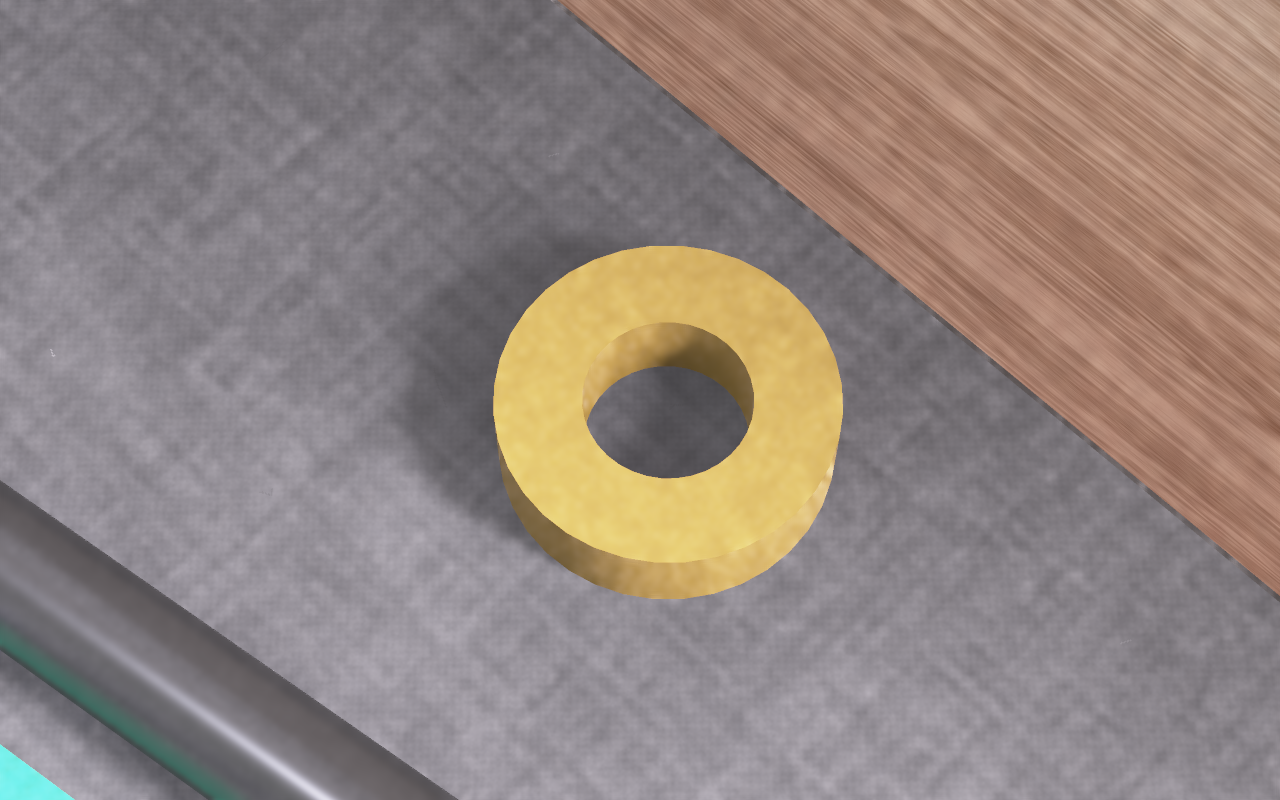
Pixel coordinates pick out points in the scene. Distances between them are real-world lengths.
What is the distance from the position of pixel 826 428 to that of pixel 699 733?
0.061m

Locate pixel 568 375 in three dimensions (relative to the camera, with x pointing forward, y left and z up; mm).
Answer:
(450, 13, 5)

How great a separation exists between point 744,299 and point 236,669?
0.117 metres

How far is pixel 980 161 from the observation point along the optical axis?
58.6cm

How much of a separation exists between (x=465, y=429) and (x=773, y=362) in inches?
2.43

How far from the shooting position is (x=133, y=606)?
0.424 meters

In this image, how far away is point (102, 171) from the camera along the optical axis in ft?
1.607

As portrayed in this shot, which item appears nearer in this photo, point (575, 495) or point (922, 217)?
point (575, 495)

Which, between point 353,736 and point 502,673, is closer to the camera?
point 353,736

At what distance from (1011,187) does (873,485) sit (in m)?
0.147

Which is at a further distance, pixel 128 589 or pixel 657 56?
pixel 657 56

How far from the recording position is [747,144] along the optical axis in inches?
26.62

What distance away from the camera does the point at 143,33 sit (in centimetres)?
50.4

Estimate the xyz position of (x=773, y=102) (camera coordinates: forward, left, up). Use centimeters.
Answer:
(64.6, -3.6, 8.0)

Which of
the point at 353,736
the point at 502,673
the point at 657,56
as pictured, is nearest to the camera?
the point at 353,736

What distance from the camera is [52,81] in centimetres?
49.9

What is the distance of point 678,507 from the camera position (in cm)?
43.8

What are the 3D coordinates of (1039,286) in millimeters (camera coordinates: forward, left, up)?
(607, -101, 29)

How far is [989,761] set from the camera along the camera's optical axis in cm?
43.8

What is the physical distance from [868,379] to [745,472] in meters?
0.042

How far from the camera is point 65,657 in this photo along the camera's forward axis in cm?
42.2

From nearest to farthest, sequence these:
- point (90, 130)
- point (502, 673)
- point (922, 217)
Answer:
point (502, 673)
point (90, 130)
point (922, 217)

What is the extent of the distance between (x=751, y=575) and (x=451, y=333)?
0.077m
